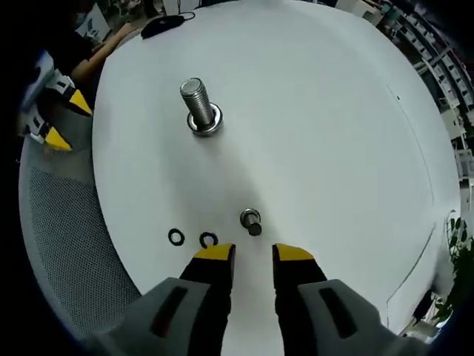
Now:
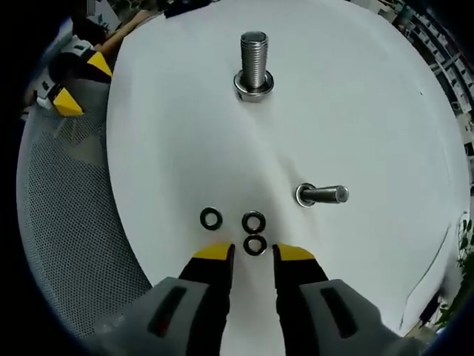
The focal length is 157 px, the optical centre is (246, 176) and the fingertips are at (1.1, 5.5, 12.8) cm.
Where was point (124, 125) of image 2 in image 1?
[107, 155]
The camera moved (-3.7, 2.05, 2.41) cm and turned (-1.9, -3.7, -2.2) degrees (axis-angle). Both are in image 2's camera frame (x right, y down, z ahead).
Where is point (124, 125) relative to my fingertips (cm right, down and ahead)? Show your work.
Same point in image 1: (107, 155)
Lens distortion: too large to triangulate
Depth ≈ 14.2 cm
Right of the camera ≈ -15.1 cm
Down from the camera ≈ -6.3 cm
Offset = (right, down, depth) − fingertips = (-15.1, -6.3, 14.2) − (1.1, 5.5, 12.8) = (-16.2, -11.8, 1.4) cm
Is that point where the fingertips would close? no
